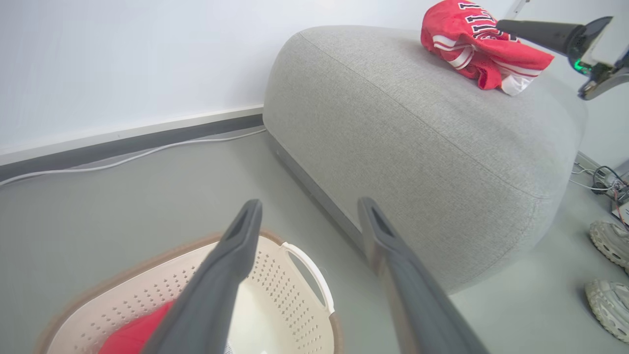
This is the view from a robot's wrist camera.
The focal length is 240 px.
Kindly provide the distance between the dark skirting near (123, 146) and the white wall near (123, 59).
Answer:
8.1 inches
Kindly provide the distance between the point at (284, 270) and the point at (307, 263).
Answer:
2.0 inches
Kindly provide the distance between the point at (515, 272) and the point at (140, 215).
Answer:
35.9 inches
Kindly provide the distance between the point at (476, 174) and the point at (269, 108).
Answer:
16.9 inches
